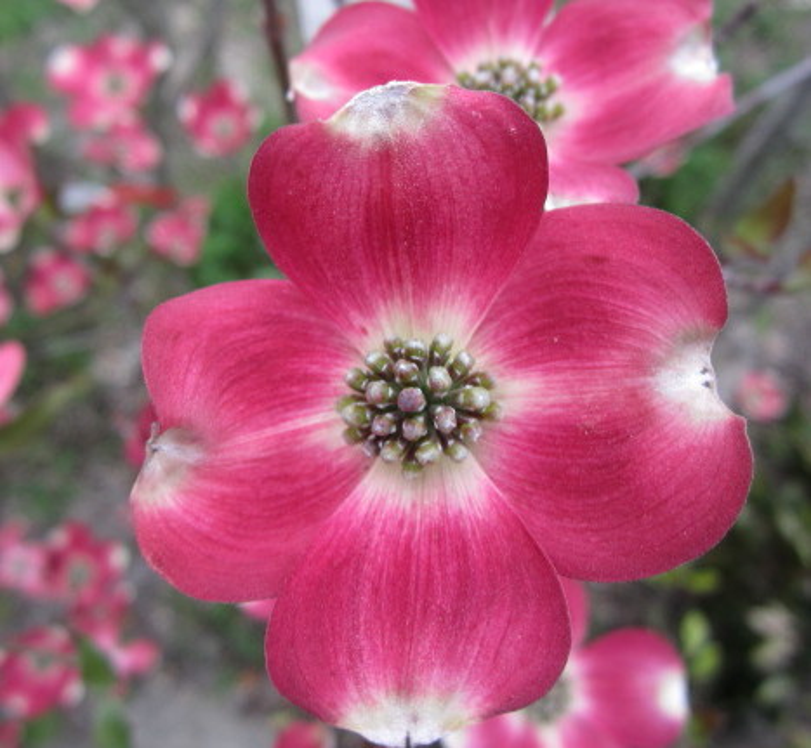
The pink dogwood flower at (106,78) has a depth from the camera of 0.740 m.
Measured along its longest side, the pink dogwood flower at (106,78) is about 0.075 m.
